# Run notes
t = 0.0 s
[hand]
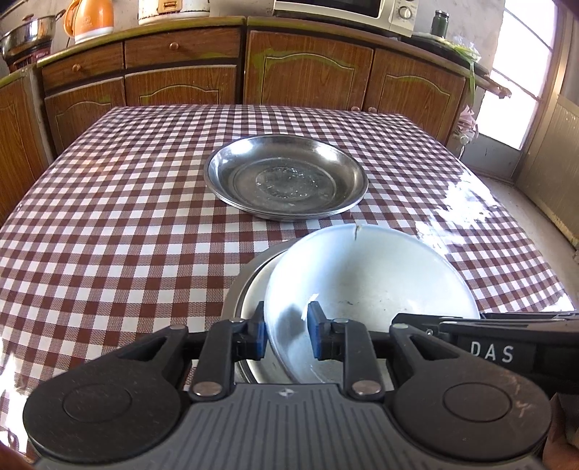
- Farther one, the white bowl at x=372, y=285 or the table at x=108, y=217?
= table
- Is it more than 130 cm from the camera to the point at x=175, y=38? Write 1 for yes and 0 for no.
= 0
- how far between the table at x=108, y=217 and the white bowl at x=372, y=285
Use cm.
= 30.3
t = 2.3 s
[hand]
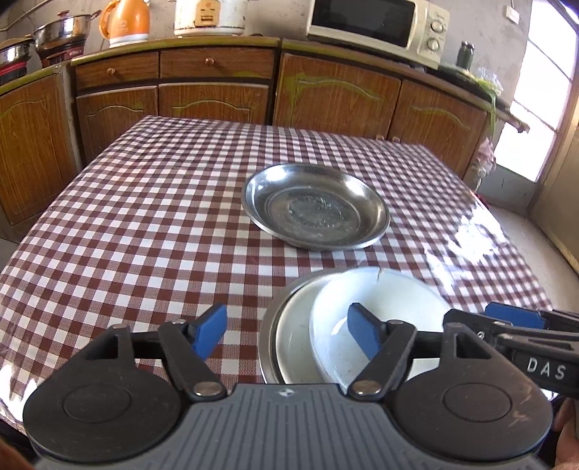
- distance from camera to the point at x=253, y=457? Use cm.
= 3.9
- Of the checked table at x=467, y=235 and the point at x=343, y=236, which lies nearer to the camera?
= point at x=343, y=236
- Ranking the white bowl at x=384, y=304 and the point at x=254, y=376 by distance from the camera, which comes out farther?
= point at x=254, y=376
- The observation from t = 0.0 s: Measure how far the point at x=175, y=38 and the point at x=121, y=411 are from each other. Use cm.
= 85.0
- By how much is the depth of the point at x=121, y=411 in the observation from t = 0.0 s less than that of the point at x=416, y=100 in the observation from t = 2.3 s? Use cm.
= 64.9
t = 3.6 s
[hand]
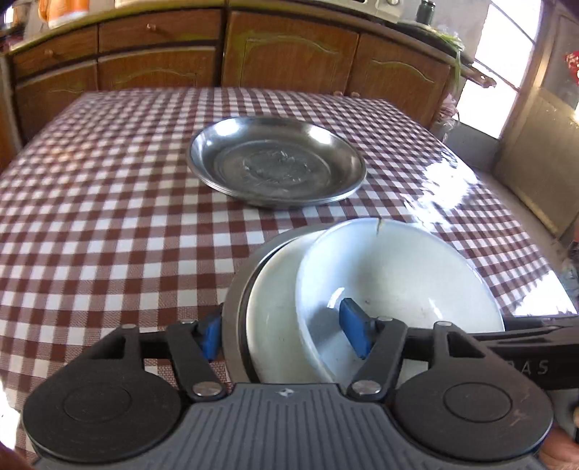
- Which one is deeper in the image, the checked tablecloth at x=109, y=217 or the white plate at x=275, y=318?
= checked tablecloth
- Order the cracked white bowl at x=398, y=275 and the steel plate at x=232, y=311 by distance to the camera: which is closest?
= steel plate
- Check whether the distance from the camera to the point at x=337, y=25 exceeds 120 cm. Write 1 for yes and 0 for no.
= 0
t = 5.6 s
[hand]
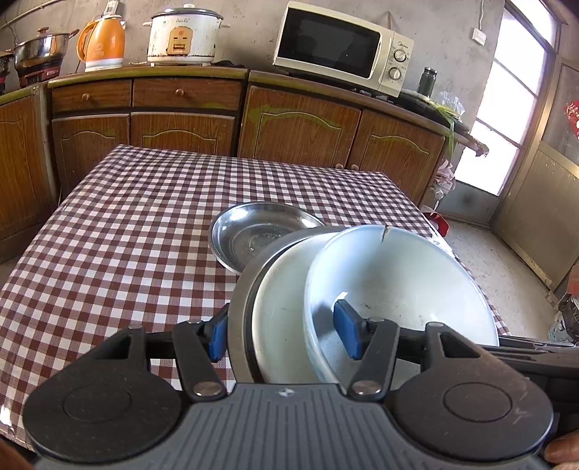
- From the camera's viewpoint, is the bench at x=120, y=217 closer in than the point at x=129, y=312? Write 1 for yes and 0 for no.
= 0
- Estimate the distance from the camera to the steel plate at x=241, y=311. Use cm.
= 11.5
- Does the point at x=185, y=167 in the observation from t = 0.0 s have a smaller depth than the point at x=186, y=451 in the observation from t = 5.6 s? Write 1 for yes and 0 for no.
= 0
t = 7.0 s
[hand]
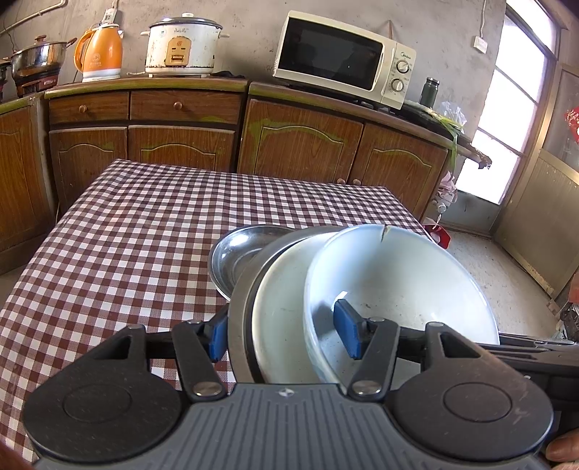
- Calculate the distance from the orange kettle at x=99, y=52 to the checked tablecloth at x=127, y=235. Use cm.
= 78.5
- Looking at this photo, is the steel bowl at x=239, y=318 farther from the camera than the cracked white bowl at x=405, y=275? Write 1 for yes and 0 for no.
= 0
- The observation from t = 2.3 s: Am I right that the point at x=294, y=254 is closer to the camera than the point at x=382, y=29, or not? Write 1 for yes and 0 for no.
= 1
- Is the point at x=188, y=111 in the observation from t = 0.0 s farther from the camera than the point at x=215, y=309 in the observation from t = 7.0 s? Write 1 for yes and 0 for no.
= 1
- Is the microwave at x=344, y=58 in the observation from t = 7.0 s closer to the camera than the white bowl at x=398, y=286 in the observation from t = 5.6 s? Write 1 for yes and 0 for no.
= 0
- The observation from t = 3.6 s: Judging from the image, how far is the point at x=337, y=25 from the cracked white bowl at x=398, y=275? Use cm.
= 71.0
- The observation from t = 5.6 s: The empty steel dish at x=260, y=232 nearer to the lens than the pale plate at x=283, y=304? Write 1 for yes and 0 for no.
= 0
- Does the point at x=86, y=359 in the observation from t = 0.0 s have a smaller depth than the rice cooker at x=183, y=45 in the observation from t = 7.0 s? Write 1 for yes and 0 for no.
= 1
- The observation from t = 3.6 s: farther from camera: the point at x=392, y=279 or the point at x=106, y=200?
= point at x=106, y=200
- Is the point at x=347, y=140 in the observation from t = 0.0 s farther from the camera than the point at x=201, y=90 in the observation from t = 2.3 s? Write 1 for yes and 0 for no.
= 0
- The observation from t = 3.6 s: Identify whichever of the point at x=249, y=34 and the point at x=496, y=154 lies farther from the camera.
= point at x=496, y=154
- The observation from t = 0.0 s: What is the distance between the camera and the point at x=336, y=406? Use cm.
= 5.4
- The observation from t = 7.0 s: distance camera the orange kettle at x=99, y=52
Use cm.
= 59.0
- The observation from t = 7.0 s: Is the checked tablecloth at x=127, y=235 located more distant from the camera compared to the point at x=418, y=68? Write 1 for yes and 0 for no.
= 0
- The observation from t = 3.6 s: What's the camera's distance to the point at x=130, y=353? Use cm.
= 6.9
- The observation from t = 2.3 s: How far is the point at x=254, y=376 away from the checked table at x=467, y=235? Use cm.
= 43.1
